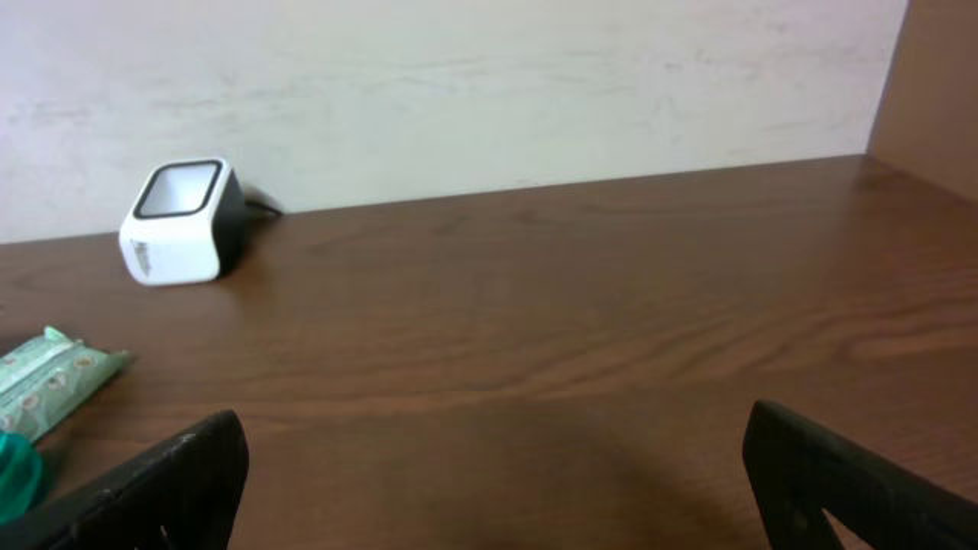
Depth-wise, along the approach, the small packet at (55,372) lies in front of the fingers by 8.0 inches.
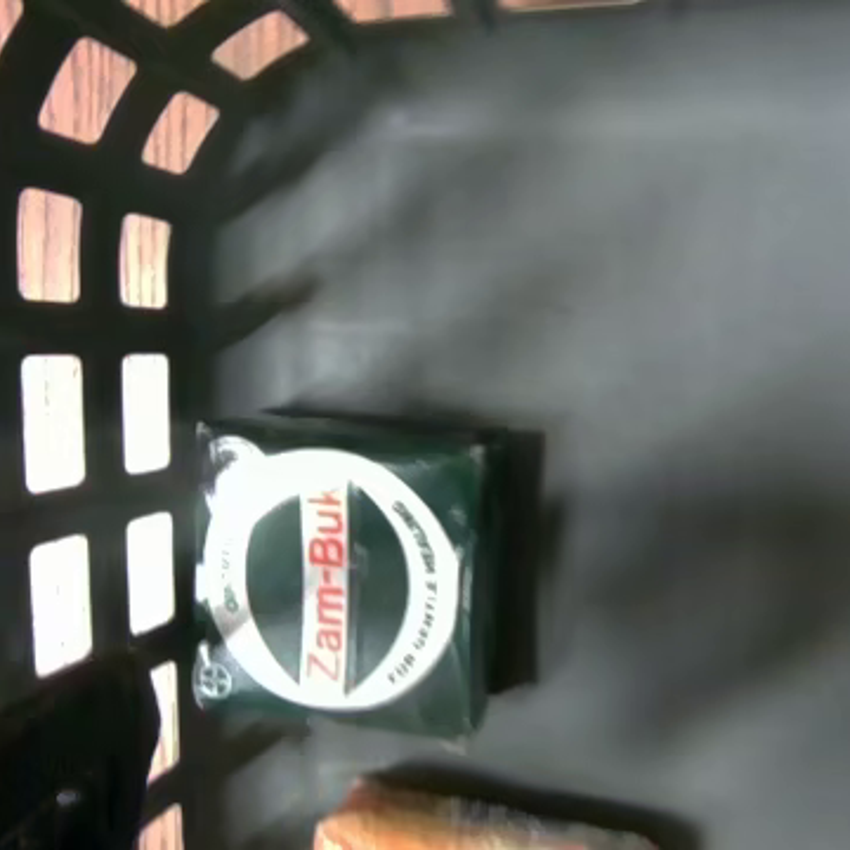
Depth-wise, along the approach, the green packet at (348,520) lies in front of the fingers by 2.4 inches.
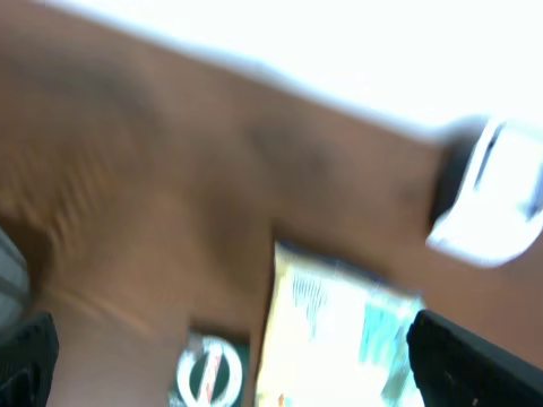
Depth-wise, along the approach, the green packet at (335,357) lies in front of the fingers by 7.5 inches.
